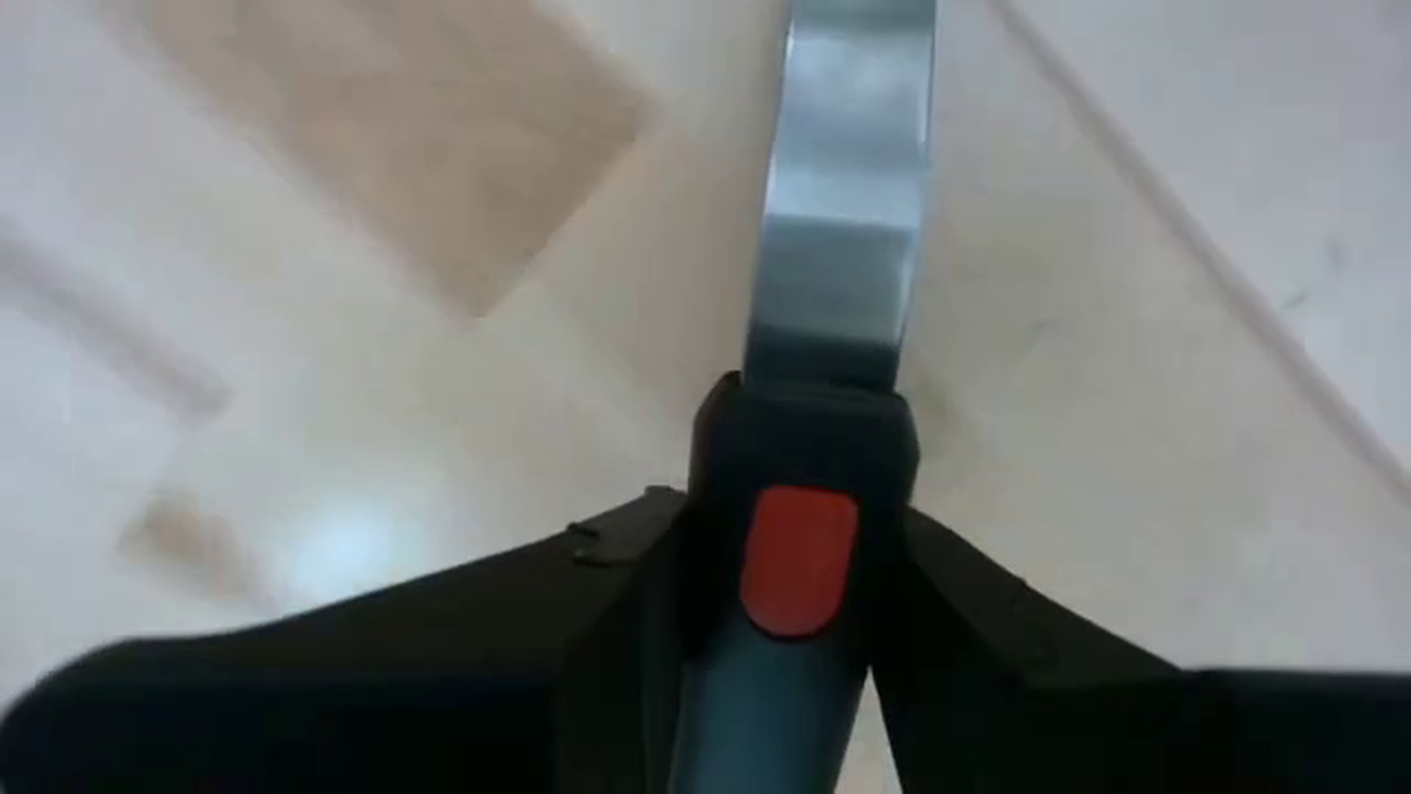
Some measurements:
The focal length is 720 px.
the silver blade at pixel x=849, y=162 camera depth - 8.8 centimetres.
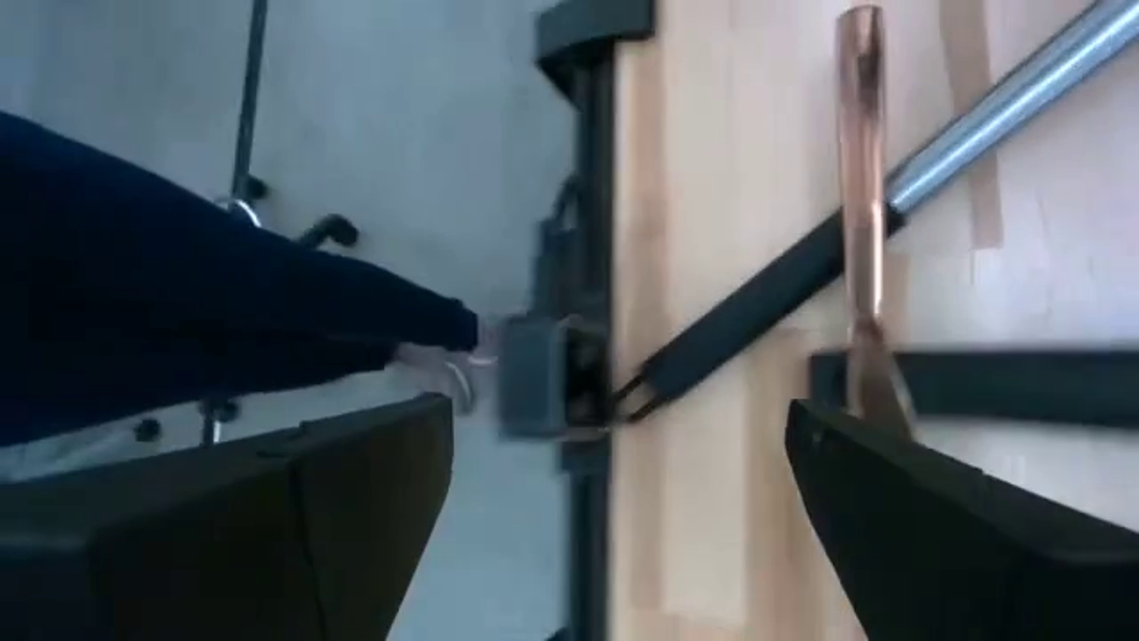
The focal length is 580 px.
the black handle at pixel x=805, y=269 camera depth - 20.8 centimetres.
